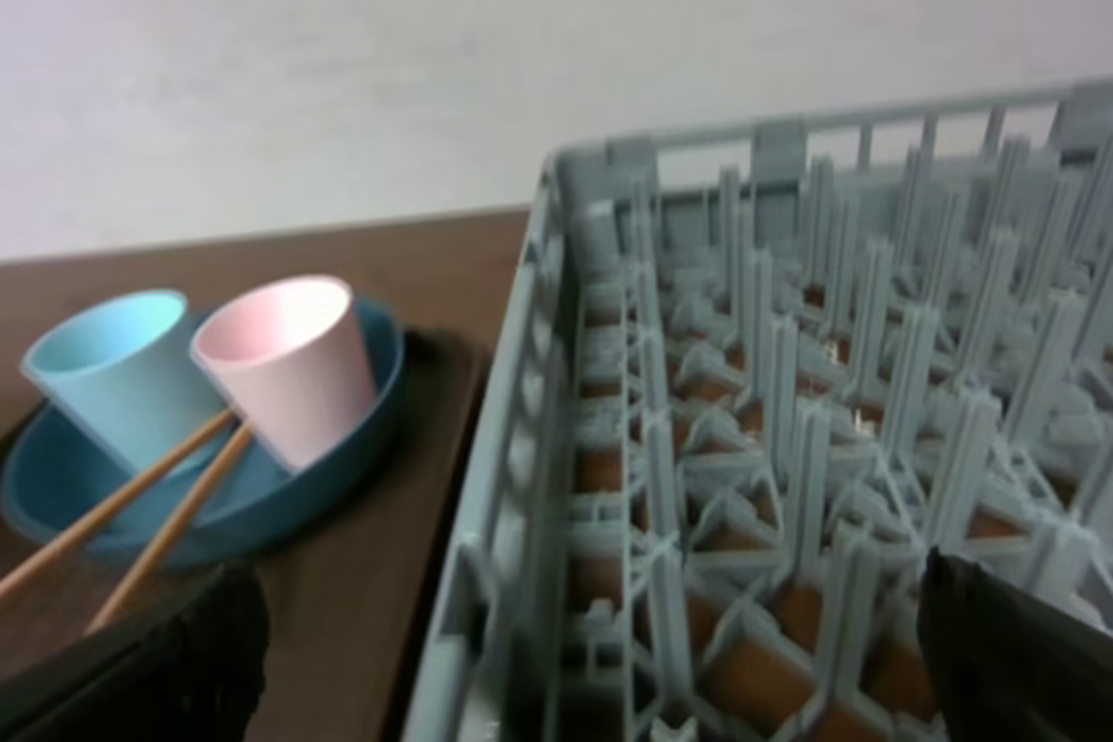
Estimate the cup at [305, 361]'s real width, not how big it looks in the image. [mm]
It measures about 69 millimeters.
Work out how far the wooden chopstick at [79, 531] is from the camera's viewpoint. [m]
Estimated at 0.274 meters.
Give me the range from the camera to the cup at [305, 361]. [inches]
12.0 inches, roughly.
